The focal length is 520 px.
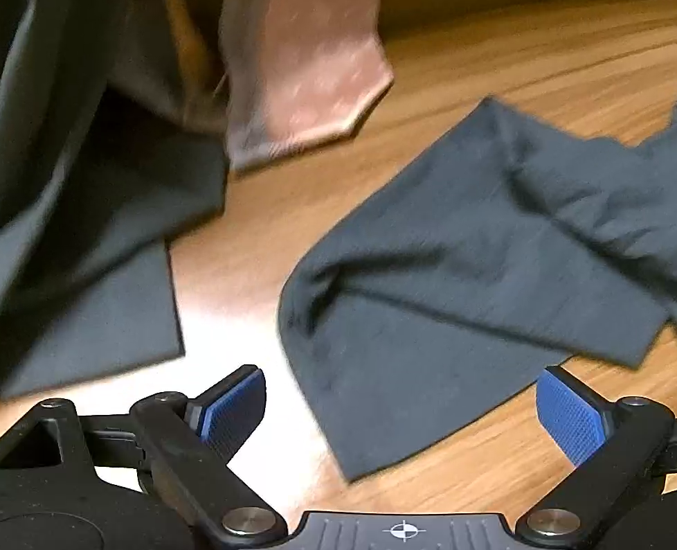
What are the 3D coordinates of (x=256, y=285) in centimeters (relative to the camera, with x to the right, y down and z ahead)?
(-4.3, 0.6, 27.1)

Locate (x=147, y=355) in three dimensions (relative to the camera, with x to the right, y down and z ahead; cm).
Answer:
(-9.8, 4.1, 25.0)

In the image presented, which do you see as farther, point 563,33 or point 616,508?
point 563,33

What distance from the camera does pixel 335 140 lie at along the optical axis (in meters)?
0.32

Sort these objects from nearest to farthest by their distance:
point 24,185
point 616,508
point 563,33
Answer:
1. point 616,508
2. point 24,185
3. point 563,33

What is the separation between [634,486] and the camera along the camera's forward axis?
0.06m

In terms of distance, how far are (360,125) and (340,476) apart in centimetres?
21.1

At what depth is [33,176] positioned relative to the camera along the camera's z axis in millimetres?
237

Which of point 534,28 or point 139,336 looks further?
point 534,28

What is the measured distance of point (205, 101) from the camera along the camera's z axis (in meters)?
0.30

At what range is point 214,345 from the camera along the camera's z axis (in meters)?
0.26

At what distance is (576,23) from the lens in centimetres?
38.1

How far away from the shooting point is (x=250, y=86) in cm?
30.2

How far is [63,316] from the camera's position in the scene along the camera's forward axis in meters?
0.26

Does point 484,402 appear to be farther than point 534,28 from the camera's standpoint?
No

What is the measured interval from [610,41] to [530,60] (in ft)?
0.33

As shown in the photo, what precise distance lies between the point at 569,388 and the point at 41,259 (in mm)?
269

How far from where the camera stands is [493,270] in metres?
0.27

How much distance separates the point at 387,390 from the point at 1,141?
0.739ft

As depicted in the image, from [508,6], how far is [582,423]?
1.333 ft

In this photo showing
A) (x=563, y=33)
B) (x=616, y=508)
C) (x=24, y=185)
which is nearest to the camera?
(x=616, y=508)

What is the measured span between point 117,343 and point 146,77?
0.15 m

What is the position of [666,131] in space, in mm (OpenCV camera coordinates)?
(234, -102, 307)
